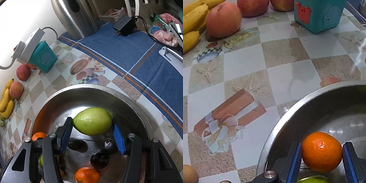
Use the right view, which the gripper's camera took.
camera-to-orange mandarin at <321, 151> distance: 10.3 cm
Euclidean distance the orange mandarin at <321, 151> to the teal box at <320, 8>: 21.7 cm
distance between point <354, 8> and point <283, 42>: 24.6 cm
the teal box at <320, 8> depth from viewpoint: 21.9 cm
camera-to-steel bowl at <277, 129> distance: 14.3 cm
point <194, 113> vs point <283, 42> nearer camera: point <194, 113>
